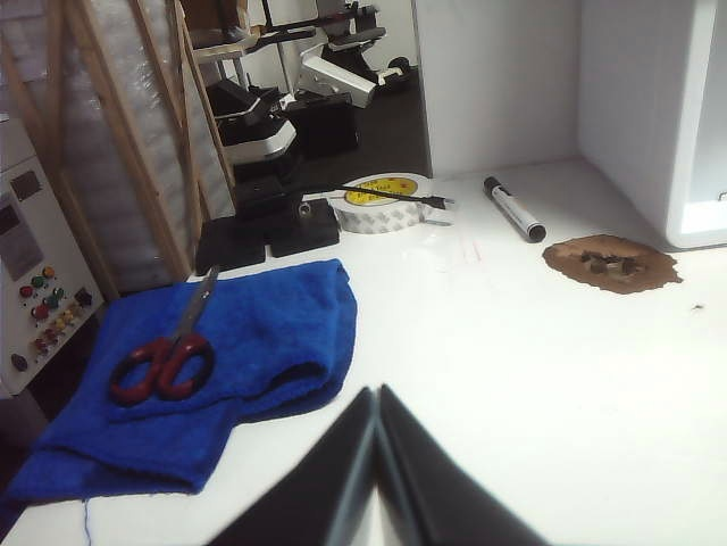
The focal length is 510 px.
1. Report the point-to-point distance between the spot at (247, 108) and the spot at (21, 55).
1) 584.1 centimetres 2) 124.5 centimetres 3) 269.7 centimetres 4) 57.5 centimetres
2) 124.5 centimetres
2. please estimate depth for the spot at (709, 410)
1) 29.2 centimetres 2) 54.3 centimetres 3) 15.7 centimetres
1) 29.2 centimetres
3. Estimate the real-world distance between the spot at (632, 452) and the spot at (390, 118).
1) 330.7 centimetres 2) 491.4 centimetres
1) 330.7 centimetres
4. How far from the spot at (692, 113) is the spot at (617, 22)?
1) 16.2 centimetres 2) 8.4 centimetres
1) 16.2 centimetres
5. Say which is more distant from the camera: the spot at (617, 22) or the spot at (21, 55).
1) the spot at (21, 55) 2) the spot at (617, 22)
1) the spot at (21, 55)
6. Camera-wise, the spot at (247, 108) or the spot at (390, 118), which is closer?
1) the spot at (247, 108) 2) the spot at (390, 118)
1) the spot at (247, 108)
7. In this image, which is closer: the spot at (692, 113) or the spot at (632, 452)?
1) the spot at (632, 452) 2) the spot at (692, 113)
1) the spot at (632, 452)
